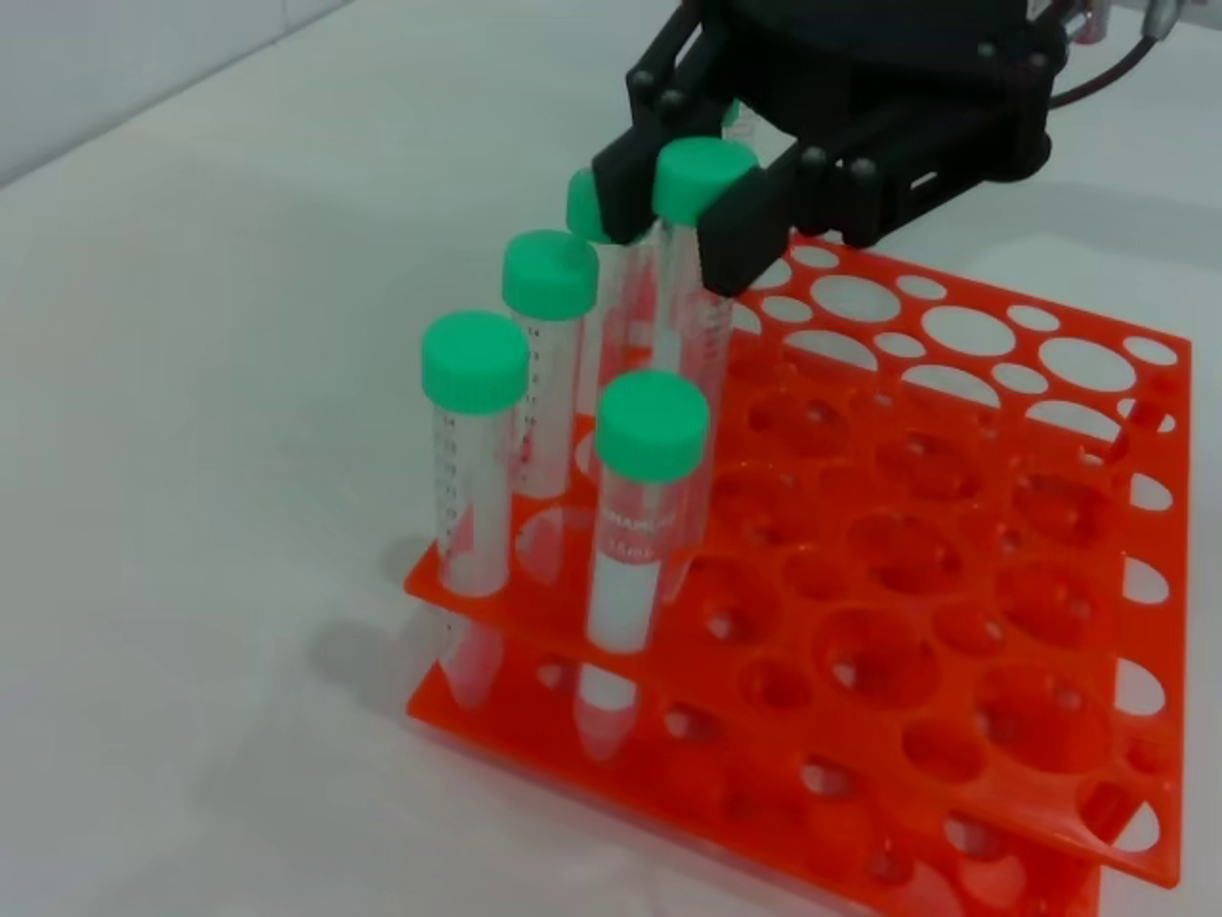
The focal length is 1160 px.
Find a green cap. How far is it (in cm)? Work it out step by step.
Pixel: (652, 430)
Edges: (596, 426), (707, 426)
Span in pixels = 707 − 596 = 111 px
True span ≈ 2.0 cm
Distance = focal length × true span / span in pixels = 1160 × 2.0 / 111 = 20.9 cm
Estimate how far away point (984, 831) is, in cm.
28.2
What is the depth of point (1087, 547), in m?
0.30
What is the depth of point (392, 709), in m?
0.30
